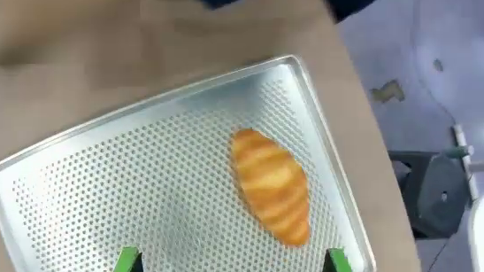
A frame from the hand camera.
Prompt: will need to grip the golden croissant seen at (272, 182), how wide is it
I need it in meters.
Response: ~0.067 m.

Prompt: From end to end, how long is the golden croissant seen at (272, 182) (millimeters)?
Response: ~134 mm.

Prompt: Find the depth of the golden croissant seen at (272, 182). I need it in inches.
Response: ~12.5 in.

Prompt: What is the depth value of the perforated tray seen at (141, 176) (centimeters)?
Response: ~34.3 cm.

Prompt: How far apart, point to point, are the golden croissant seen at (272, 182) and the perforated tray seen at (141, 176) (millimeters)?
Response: ~143 mm.

